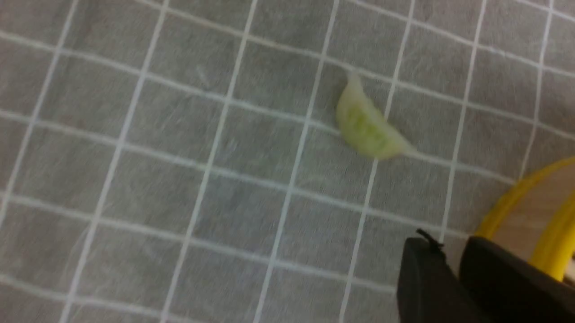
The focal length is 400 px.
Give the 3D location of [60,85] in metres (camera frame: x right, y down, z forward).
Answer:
(-0.127, -0.045, 0.226)

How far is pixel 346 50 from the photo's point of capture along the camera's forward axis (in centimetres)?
25.7

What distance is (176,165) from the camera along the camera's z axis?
23.2cm

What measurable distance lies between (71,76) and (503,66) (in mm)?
272

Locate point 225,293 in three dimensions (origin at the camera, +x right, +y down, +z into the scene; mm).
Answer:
(-36, 71, 228)

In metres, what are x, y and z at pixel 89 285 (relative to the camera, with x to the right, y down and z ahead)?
(-0.106, 0.063, 0.215)

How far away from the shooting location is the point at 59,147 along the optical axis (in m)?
0.222

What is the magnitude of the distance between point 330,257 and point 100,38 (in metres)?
0.183

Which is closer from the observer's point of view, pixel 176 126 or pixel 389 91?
pixel 176 126

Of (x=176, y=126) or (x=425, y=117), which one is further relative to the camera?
(x=425, y=117)

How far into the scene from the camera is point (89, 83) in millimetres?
228

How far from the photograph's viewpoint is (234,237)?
0.763 feet

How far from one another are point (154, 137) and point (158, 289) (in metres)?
0.085

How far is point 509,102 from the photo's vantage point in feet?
0.897

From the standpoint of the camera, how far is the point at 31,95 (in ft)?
0.734

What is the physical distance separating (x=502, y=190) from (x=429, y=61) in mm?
96

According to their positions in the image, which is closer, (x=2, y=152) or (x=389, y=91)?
(x=2, y=152)

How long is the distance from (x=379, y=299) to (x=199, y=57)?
0.180 m

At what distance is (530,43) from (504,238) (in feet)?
0.469

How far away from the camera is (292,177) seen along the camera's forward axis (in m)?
0.242

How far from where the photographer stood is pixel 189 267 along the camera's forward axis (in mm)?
227
